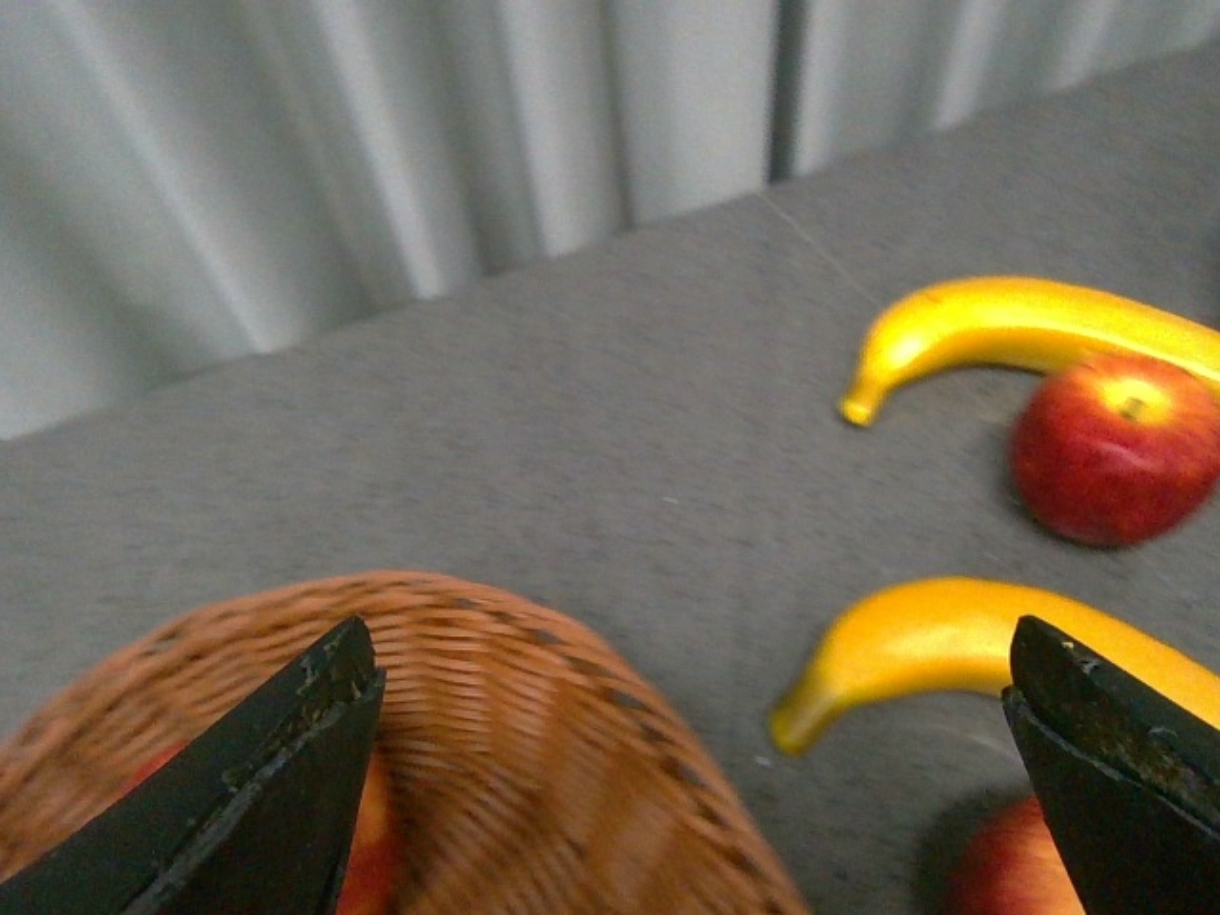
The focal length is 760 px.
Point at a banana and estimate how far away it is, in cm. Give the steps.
Location: (1022, 323)
Opposite edges: (860, 357), (1201, 326)
Size in pixels = sqrt((1201 - 860)^2 + (357 - 326)^2) = 342 px
True size: about 14.6 cm
Distance from the camera = focal length * true size / size in pixels = 760 * 14.6 / 342 = 32.4 cm
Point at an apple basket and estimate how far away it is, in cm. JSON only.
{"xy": [557, 792], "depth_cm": 23.9}
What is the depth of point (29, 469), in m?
0.394
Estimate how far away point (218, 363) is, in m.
0.458
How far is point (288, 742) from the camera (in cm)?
7.4
